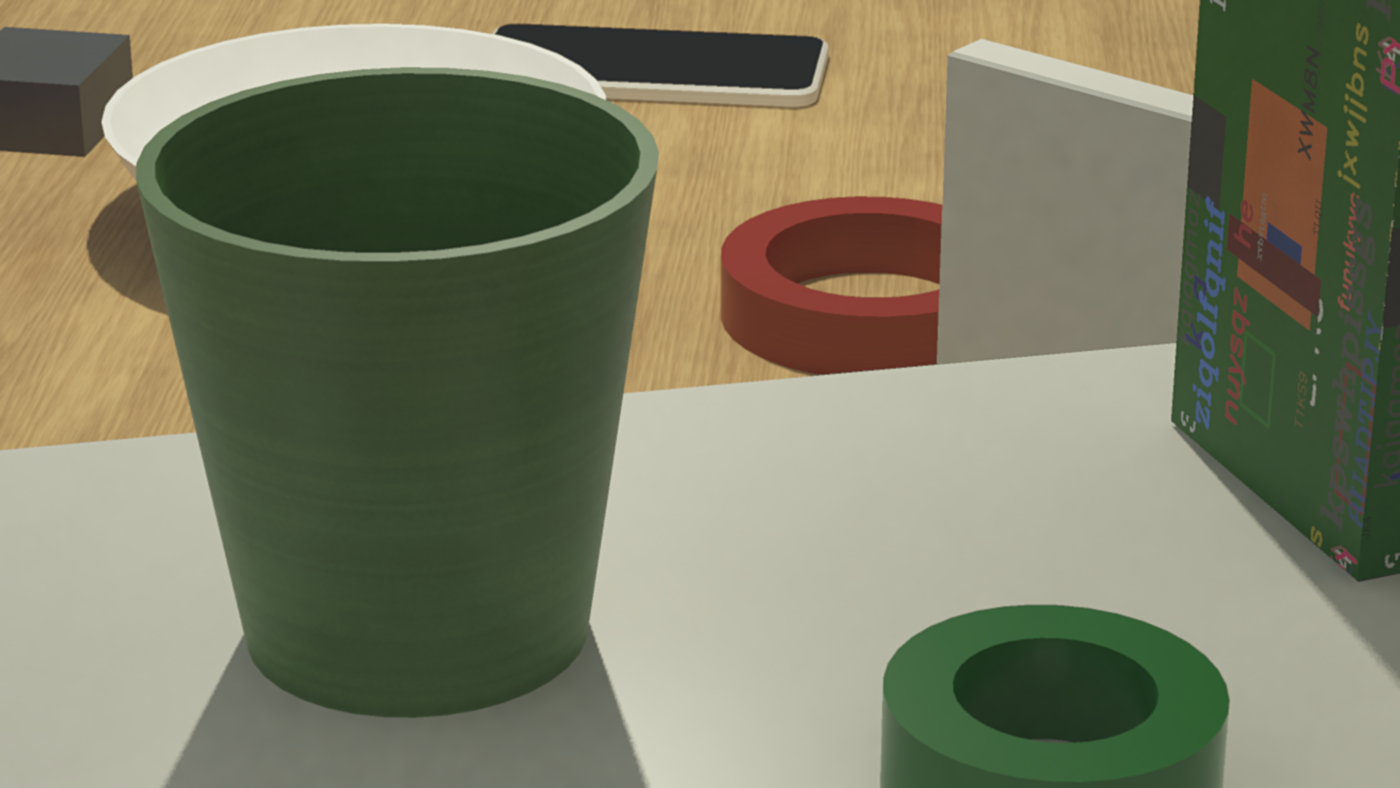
### How far into the scene is the spot at (x=555, y=537), counting from the camera in millimeters?
545 millimeters

### How far into the scene is the phone near (x=688, y=63), counting from the camera in millimeters?
1422 millimeters

### How far into the scene is the cup near (x=406, y=376), counting from the camera in millimeters?
515 millimeters

### How far into the scene is the spot at (x=788, y=253), counting from the camera in millimeters?
1226 millimeters

### How far into the scene is the block near (x=58, y=88), counting from the camera in millimeters?
1336 millimeters

### How far into the scene is the spot at (x=1218, y=405), counting from the camera in millimeters?
631 millimeters

### Please tell me the depth of the spot at (x=195, y=458) as seen from the camera. In millimeters, please.
637 millimeters

### Of the spot at (x=382, y=53) and the spot at (x=883, y=493), which lies nearer to the camera?
the spot at (x=883, y=493)

